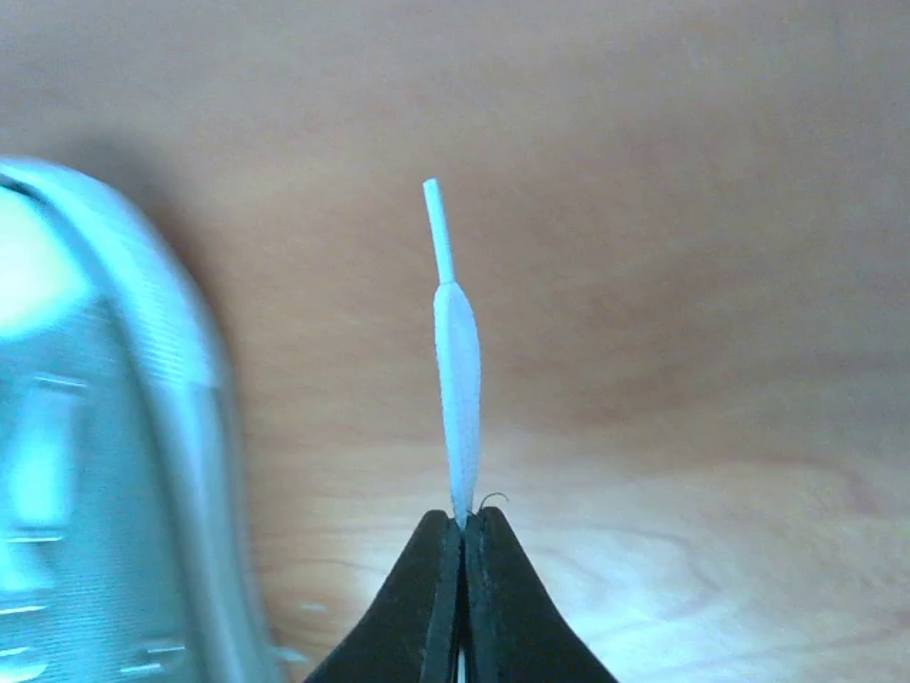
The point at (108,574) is 4.4 cm above the table.
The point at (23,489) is 5.3 cm above the table.
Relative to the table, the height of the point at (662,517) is 0.0 cm.
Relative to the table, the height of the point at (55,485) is 4.9 cm.
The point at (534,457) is 0.0 cm above the table.
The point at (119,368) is 3.1 cm above the table.
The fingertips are 6.0 cm off the table.
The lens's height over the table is 15.2 cm.
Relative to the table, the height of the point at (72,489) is 4.6 cm.
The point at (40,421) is 4.8 cm above the table.
